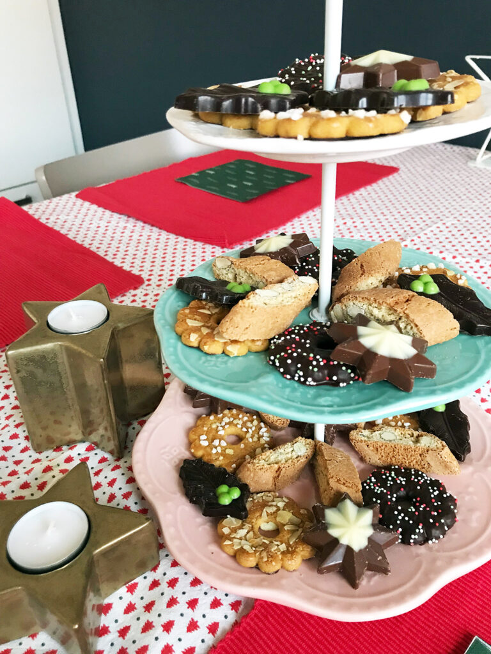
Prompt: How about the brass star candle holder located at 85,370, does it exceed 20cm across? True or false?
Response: False.

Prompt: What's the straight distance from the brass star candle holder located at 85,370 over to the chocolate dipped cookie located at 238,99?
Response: 21.4cm.

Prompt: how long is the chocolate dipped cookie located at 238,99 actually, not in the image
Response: 7.2cm.

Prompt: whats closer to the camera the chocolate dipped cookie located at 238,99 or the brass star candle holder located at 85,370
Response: The chocolate dipped cookie.

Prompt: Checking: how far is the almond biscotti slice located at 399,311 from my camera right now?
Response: 49.7cm.

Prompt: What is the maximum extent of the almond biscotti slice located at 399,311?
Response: 7.4cm.

